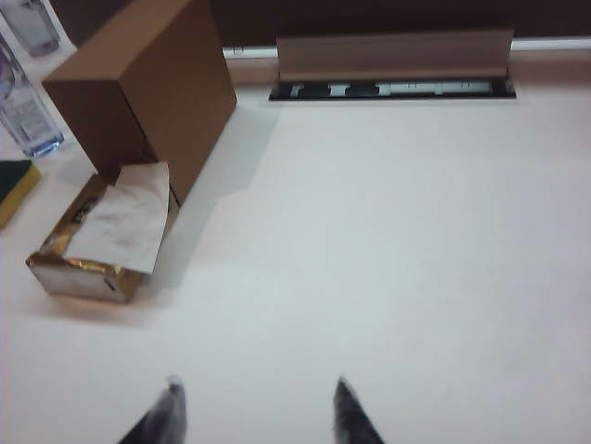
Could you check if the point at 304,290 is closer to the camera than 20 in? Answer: Yep
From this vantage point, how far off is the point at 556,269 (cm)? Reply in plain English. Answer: The distance between the lens and the point at 556,269 is 41.7 cm.
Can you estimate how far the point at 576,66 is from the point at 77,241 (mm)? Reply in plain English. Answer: The direct distance between the point at 77,241 and the point at 576,66 works out to 739 mm.
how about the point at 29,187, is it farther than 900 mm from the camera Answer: Nope
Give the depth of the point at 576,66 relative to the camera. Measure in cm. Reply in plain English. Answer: The point at 576,66 appears at a camera distance of 65.2 cm.
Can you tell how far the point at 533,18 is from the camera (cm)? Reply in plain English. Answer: The distance between the lens and the point at 533,18 is 64.7 cm.
